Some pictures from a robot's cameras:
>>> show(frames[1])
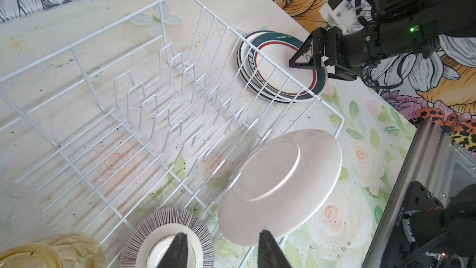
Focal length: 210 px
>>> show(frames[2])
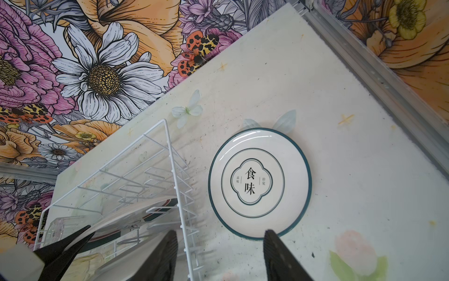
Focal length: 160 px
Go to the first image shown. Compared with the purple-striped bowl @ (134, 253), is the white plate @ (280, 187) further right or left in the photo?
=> right
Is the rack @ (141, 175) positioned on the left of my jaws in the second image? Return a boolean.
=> true
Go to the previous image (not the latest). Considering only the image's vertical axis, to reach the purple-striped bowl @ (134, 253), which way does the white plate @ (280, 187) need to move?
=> down
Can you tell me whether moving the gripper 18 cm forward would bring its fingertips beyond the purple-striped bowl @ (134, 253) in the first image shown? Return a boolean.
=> true
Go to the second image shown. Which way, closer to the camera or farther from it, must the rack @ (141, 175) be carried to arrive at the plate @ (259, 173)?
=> closer
